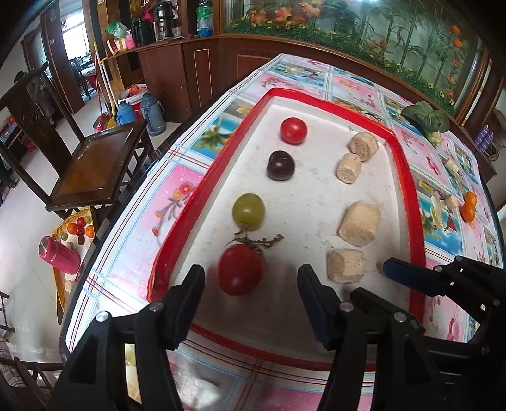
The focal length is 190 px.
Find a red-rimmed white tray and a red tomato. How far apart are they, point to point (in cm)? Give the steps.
Red-rimmed white tray: pixel (266, 324), depth ≈ 11.9 cm
Red tomato: pixel (241, 268), depth ≈ 11.4 cm
Offset in the image plane ≈ 4.5 cm
Depth offset = 11.9 − 11.4 = 0.5 cm
Distance = √(offset in the image plane² + depth offset²) = √(4.5² + 0.5²) = 4.5 cm
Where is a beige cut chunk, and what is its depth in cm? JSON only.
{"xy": [359, 226], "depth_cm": 13.2}
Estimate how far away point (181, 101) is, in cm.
119.4
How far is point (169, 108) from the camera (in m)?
1.268
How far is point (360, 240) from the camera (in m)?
0.139
